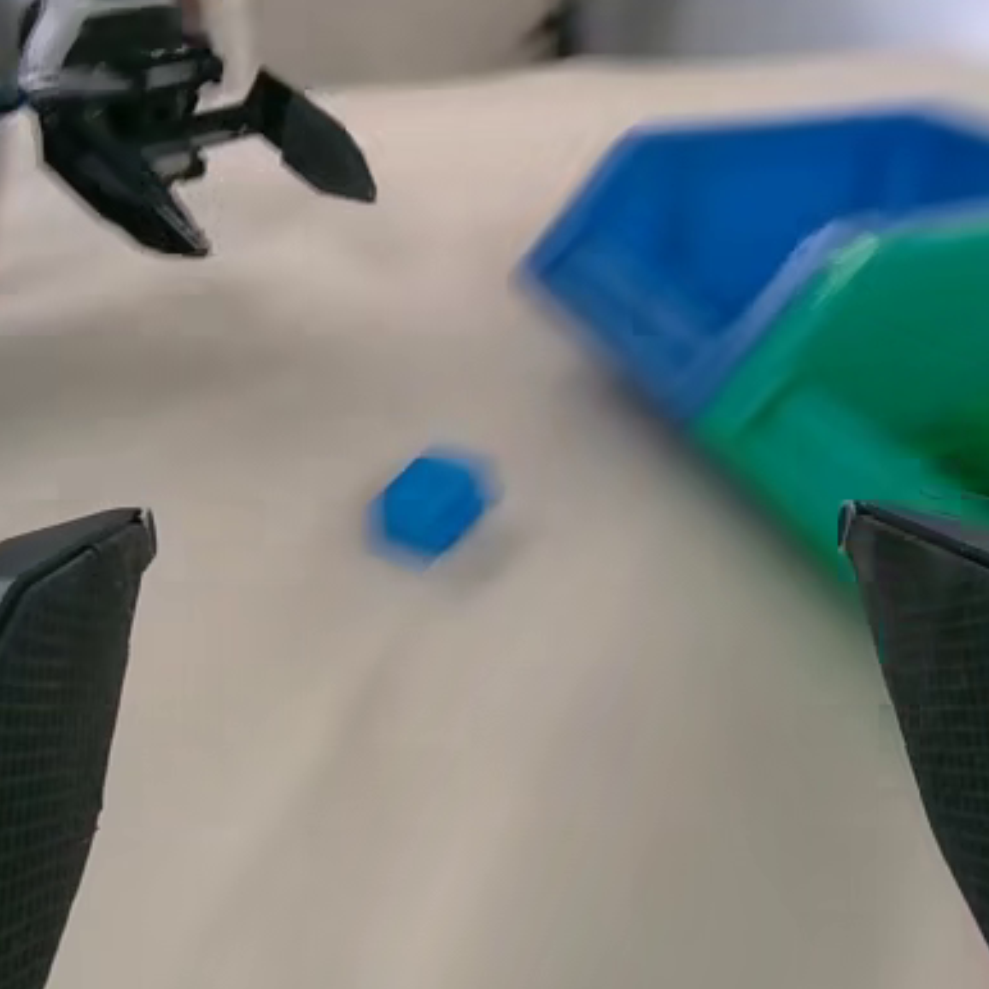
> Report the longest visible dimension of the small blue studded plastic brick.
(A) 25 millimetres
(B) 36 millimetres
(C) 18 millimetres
B
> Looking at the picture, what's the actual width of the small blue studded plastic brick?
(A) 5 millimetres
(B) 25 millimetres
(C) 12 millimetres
B
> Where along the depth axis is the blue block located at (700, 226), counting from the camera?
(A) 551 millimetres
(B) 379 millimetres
B
